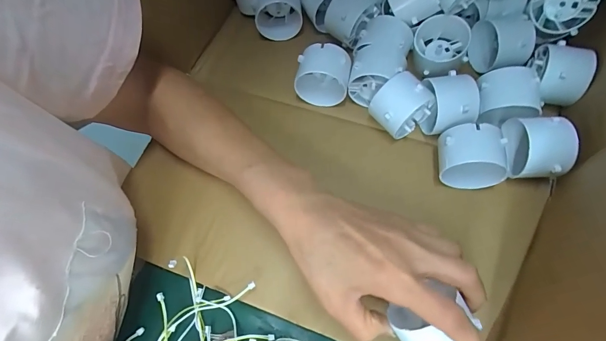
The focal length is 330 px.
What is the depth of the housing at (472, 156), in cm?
26.4
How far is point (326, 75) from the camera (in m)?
0.297
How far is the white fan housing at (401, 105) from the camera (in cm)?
28.8
